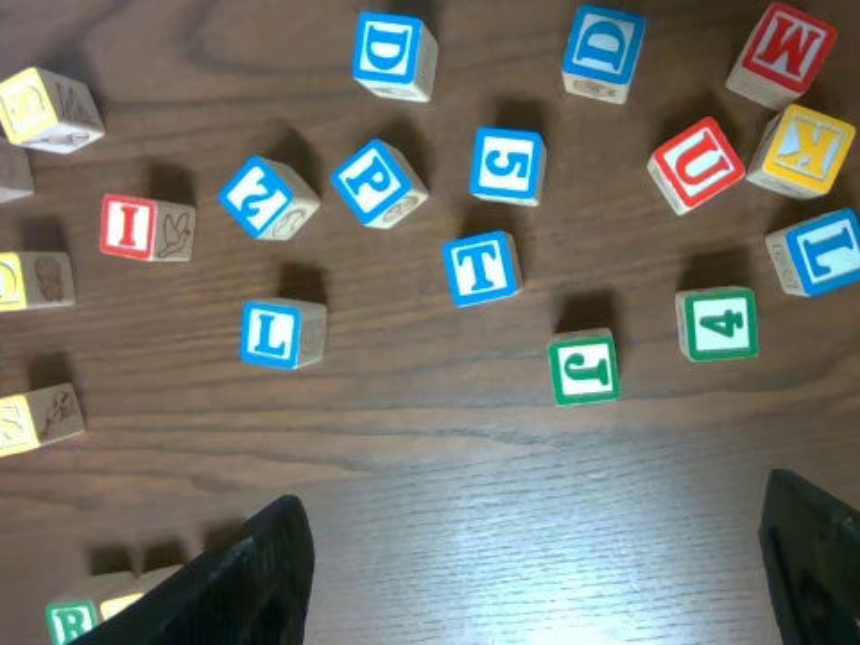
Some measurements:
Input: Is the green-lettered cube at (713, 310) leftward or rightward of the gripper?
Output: It's right for the green-lettered cube at (713, 310).
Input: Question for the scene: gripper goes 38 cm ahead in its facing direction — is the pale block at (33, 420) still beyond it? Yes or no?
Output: no
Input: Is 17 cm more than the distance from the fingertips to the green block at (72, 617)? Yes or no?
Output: no
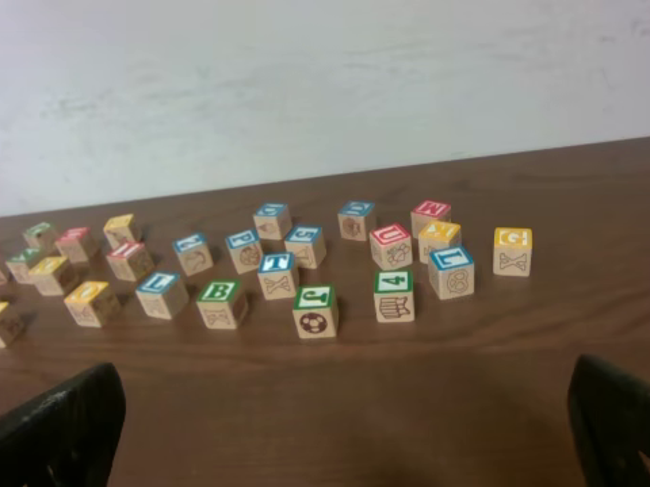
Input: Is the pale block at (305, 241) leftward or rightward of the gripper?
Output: It's left for the pale block at (305, 241).
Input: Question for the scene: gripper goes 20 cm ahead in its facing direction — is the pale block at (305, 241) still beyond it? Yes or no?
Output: yes
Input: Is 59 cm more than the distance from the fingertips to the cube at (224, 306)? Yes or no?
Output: yes
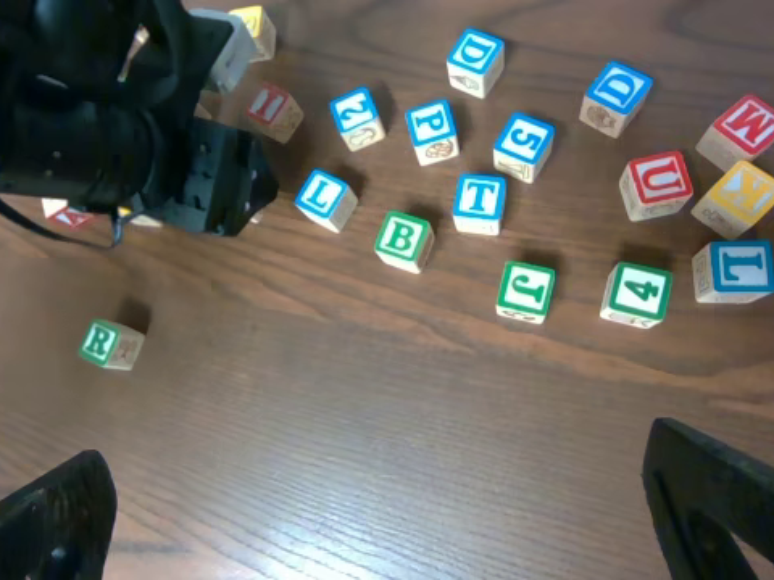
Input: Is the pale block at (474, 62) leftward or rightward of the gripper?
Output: It's right for the pale block at (474, 62).
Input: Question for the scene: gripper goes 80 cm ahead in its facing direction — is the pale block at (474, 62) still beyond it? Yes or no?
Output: no
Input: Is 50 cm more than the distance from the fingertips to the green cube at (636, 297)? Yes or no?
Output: yes
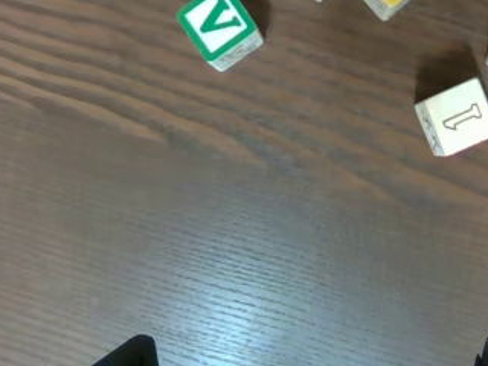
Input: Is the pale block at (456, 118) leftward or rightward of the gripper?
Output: It's right for the pale block at (456, 118).
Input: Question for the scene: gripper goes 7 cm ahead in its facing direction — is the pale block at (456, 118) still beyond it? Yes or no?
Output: yes
